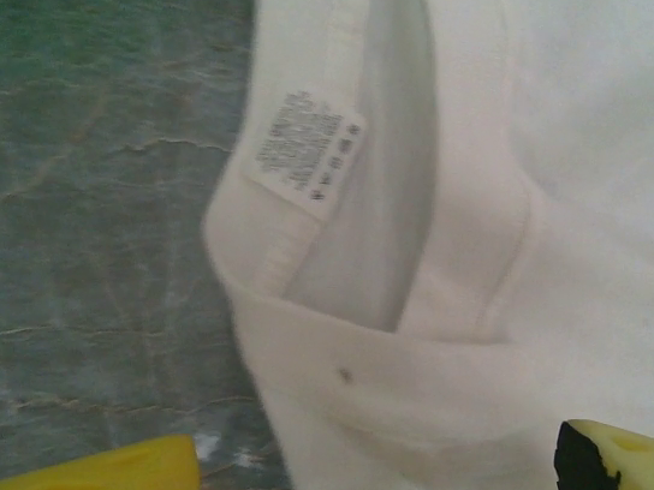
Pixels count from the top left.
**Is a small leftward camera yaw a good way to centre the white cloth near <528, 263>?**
No.

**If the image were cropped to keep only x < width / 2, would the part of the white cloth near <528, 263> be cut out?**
Yes.

